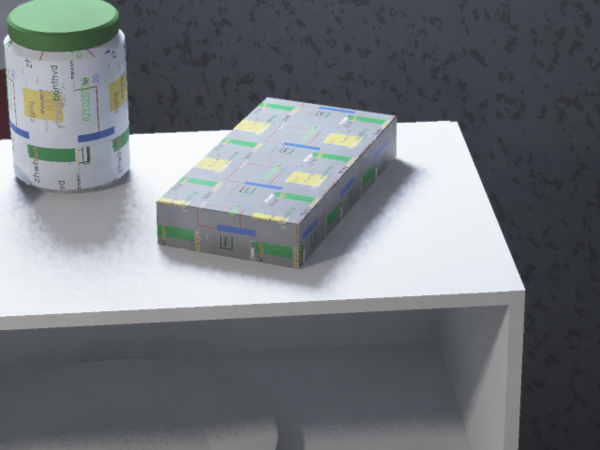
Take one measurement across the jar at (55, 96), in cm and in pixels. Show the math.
Physical span ~ 8.6 cm
Edges: (8, 99), (126, 93)
Span in the image = sqrt((126 - 8)**2 + (99 - 93)**2) = 118 px
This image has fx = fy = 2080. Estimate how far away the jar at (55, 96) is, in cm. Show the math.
Depth = focal length * physical span / span in the image = 2080 * 8.6 / 118 = 151.6 cm
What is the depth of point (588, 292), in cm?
185.9
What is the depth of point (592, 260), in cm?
184.4
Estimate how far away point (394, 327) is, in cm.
172.7
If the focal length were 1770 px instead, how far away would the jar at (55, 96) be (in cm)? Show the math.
Depth = focal length * physical span / span in the image = 1770 * 8.6 / 118 = 129.0 cm
